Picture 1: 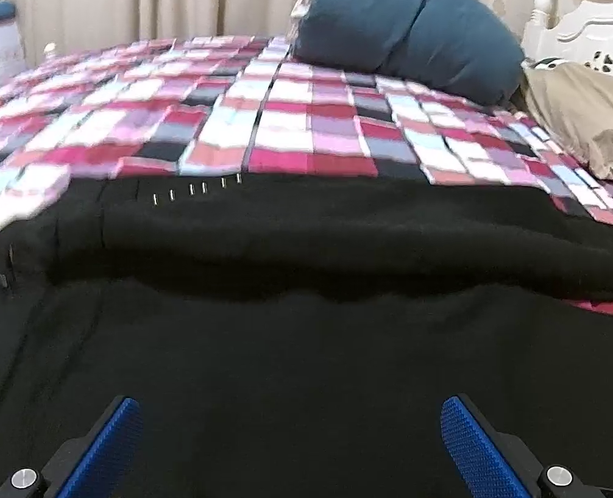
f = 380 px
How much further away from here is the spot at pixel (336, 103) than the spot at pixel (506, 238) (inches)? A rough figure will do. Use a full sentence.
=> Relative to the spot at pixel (506, 238), the spot at pixel (336, 103) is further back by 13 inches.
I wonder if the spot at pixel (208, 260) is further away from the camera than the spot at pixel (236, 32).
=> no
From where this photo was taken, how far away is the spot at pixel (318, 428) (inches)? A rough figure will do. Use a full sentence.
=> Along the camera's viewing axis, the spot at pixel (318, 428) is 7 inches out.
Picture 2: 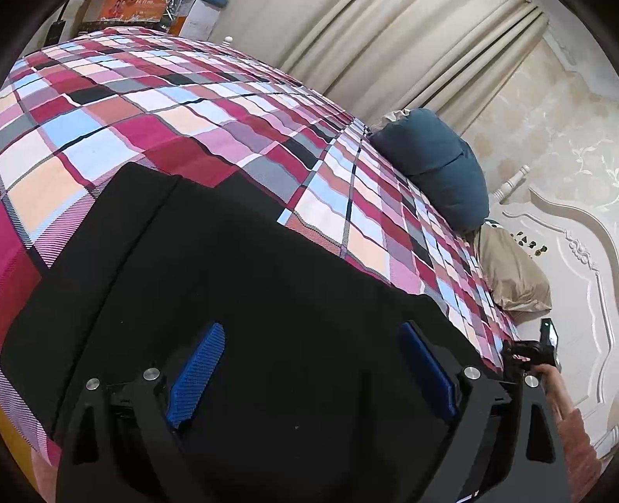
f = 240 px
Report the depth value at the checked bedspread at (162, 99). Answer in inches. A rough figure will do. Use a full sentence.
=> Looking through the camera, the checked bedspread at (162, 99) is about 9 inches away.
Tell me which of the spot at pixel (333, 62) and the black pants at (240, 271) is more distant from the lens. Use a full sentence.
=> Checking the spot at pixel (333, 62) against the black pants at (240, 271), the farther from the camera turns out to be the spot at pixel (333, 62).
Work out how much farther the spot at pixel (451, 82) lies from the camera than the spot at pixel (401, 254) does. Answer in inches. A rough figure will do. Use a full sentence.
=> From the camera, the spot at pixel (451, 82) is more distant than the spot at pixel (401, 254) by 27 inches.
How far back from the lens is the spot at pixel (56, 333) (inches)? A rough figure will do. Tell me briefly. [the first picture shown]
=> The spot at pixel (56, 333) sits 7 inches from the camera.
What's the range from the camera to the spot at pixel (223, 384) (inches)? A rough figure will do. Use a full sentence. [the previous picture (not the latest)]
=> The range from the camera to the spot at pixel (223, 384) is 7 inches.
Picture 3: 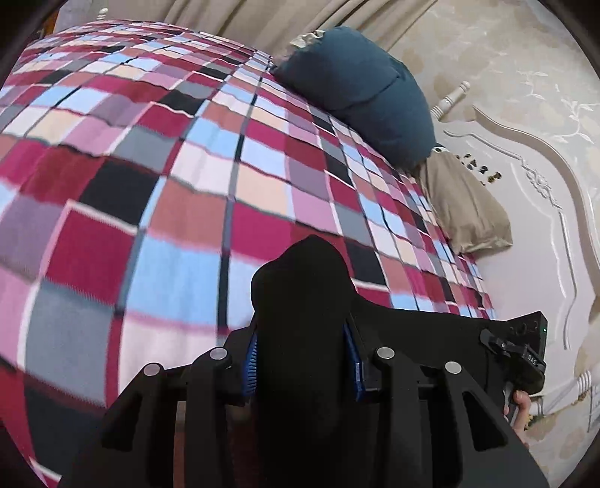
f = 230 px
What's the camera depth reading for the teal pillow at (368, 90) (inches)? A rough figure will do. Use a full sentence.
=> Along the camera's viewing axis, the teal pillow at (368, 90) is 19 inches out.
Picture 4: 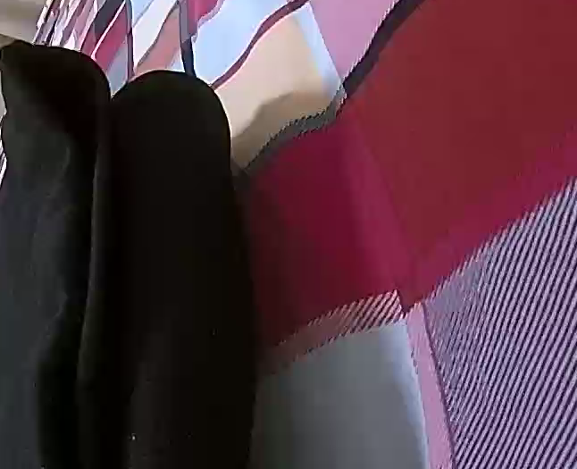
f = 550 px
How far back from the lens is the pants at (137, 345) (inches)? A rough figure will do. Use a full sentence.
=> The camera is separated from the pants at (137, 345) by 4 inches.
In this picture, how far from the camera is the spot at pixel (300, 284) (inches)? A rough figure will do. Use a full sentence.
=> The estimated depth of the spot at pixel (300, 284) from the camera is 5 inches.
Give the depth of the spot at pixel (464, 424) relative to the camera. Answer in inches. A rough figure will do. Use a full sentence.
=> From the lens, the spot at pixel (464, 424) is about 3 inches away.
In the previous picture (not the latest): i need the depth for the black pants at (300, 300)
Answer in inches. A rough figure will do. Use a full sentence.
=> From the lens, the black pants at (300, 300) are about 4 inches away.
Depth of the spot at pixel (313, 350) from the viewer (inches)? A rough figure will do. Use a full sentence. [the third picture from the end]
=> The distance between the lens and the spot at pixel (313, 350) is 5 inches.
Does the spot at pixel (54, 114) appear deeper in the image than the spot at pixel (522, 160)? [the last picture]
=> yes
